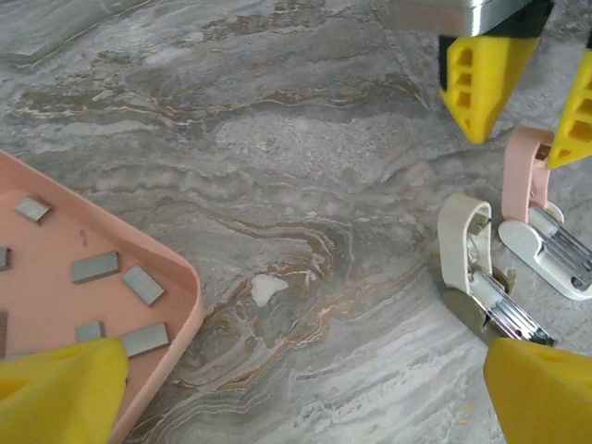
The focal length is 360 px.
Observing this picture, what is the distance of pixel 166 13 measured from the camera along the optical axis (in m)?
0.328

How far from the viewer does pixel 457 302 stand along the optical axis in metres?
0.203

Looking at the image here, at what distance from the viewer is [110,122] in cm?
27.1

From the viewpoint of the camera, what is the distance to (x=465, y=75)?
0.654ft

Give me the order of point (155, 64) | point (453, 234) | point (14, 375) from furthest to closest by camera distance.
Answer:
point (155, 64)
point (453, 234)
point (14, 375)

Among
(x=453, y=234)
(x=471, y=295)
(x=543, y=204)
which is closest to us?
(x=453, y=234)

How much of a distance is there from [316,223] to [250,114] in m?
0.104

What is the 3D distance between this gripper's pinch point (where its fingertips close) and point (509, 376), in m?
0.048

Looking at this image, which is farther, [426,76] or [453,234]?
[426,76]

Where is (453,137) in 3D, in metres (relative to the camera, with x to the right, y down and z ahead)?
(0.115, -0.064, 0.272)

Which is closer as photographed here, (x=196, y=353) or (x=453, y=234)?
(x=453, y=234)

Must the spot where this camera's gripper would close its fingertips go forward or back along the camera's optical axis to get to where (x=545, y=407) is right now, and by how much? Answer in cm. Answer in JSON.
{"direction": "back", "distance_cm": 2.2}

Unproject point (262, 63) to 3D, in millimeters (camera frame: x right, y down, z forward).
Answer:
(-32, -133, 302)

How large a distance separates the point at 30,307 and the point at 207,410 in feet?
0.392

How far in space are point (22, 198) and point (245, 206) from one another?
147 mm

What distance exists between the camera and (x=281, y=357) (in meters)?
0.201

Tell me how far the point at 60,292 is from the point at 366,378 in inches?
7.20

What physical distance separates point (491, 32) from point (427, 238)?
11.9cm

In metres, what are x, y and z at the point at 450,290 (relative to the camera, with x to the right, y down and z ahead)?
(0.084, 0.038, 0.202)

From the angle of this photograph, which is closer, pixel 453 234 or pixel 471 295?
pixel 453 234

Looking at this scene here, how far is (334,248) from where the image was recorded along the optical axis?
231 millimetres

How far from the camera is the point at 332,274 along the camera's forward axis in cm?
22.3

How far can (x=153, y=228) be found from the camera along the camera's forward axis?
0.233 metres

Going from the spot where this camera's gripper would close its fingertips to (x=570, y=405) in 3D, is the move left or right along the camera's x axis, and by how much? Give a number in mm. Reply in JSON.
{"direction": "right", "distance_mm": 47}

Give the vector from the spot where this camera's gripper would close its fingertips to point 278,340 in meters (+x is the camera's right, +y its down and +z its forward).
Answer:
(-0.014, 0.032, 0.112)

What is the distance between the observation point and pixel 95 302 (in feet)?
0.686

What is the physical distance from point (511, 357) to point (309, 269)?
149 millimetres
